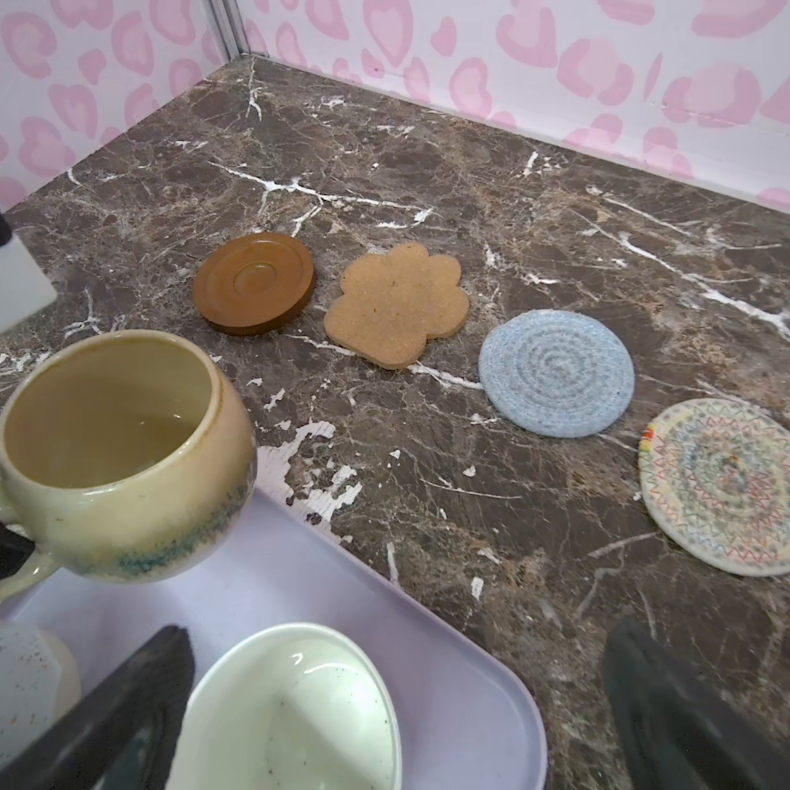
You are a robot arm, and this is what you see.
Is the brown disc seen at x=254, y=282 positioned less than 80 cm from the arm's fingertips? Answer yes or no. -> yes
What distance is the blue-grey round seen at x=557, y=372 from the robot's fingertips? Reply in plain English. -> Distance from the fingertips to the blue-grey round seen at x=557, y=372: 26.6 cm.
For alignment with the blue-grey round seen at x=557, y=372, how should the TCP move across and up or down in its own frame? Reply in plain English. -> To line the gripper up with the blue-grey round seen at x=557, y=372 in its own frame, it should move 12.2 cm right and 4.5 cm down.
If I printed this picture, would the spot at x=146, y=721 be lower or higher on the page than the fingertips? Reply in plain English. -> The spot at x=146, y=721 is lower in the picture.
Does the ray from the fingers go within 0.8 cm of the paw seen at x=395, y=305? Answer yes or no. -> no
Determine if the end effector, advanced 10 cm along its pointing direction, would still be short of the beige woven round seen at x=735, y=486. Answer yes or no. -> yes
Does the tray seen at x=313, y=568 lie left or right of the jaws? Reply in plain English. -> With the gripper as reference, the tray seen at x=313, y=568 sits to the left.
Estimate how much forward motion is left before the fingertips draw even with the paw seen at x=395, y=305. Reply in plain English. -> Counting only the direction the gripper points, the paw seen at x=395, y=305 is ahead of the jaw tips by 30.0 cm.
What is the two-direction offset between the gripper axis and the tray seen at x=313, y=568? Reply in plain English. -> The in-plane displacement from the gripper axis to the tray seen at x=313, y=568 amounts to 4.7 cm left and 12.7 cm down.
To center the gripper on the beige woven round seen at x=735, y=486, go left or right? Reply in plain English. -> Relative to the end effector, the beige woven round seen at x=735, y=486 falls on the right.
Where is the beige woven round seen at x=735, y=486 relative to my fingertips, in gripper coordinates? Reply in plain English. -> The fingertips will meet the beige woven round seen at x=735, y=486 after a gripper-frame move of 21.1 cm right, 8.1 cm down and 15.4 cm forward.
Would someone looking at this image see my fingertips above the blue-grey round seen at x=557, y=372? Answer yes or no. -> No.
